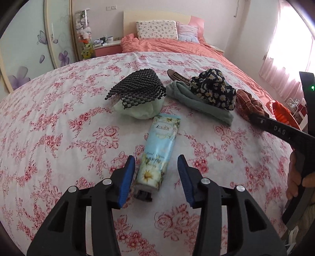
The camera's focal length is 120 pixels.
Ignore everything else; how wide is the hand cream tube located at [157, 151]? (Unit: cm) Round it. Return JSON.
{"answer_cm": 3}
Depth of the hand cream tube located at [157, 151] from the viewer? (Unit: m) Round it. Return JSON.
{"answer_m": 0.12}
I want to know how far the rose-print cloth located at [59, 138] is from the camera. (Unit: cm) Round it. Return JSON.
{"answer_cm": 13}
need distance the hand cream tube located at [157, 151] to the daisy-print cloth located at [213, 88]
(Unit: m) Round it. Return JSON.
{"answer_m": 0.11}
